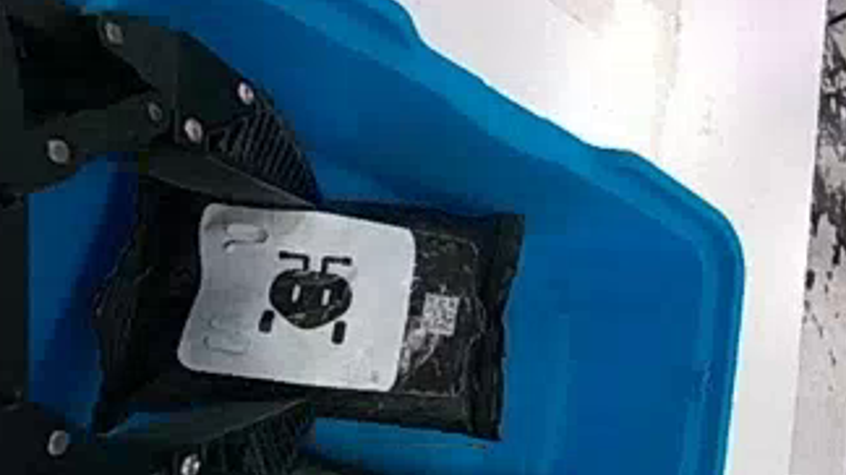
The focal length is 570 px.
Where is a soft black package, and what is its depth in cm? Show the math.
Pixel: (332, 306)
Edges: (98, 301), (501, 342)
Size in pixels = √((501 − 98)² + (342 − 301)²) = 405 px
True size ≈ 12.8 cm
Distance from the camera = focal length × true size / size in pixels = 570 × 12.8 / 405 = 18.0 cm
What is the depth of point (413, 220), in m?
0.206
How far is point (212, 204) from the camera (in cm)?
16.4
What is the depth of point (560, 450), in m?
0.256
